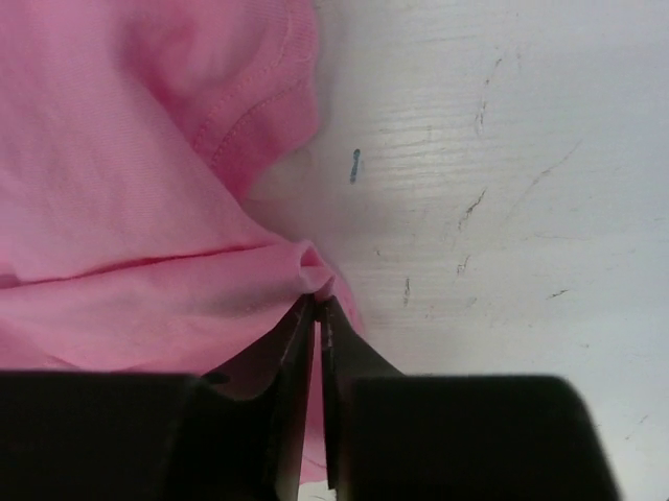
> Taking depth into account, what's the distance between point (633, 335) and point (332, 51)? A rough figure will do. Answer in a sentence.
The direct distance between point (633, 335) and point (332, 51) works out to 181 mm.
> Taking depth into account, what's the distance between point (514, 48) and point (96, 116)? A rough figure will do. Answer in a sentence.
The direct distance between point (514, 48) and point (96, 116) works out to 117 mm.
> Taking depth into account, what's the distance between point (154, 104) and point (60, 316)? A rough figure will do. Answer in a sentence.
The direct distance between point (154, 104) and point (60, 316) works out to 89 mm.
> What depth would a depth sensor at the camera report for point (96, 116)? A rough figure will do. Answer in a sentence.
The camera sees point (96, 116) at a depth of 110 mm.
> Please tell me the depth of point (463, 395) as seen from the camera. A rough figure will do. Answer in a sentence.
Along the camera's viewing axis, point (463, 395) is 32 mm out.
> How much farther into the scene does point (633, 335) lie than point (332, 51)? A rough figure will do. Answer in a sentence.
The distance from the camera to point (633, 335) exceeds that to point (332, 51) by 71 mm.
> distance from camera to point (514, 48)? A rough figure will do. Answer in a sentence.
Looking through the camera, point (514, 48) is about 114 mm away.
